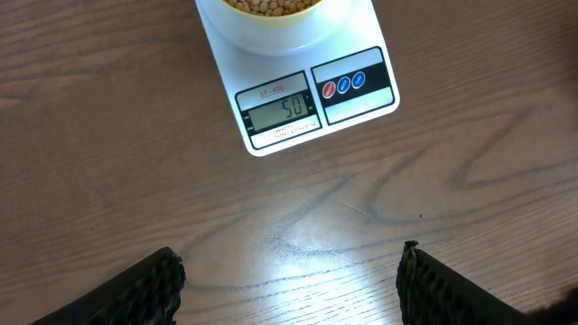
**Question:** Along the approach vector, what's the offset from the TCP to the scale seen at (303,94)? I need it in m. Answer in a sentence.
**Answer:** Looking down the gripper's axis, the fingertips are behind the scale seen at (303,94) by 0.20 metres.

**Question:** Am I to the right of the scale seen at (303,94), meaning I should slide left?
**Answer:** No.

